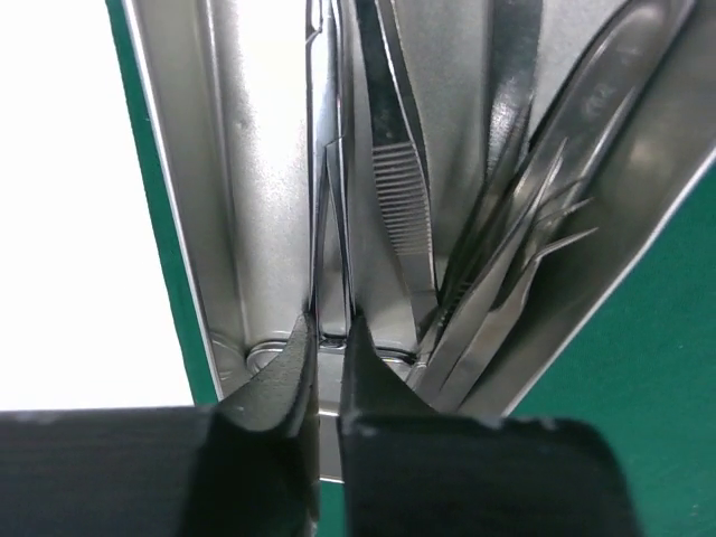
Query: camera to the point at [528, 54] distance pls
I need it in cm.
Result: 8.5
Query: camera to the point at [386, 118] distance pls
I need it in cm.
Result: 9.7
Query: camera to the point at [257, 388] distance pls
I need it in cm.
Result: 8.5
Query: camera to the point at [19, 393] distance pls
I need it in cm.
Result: 22.1
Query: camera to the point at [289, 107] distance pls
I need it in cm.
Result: 9.8
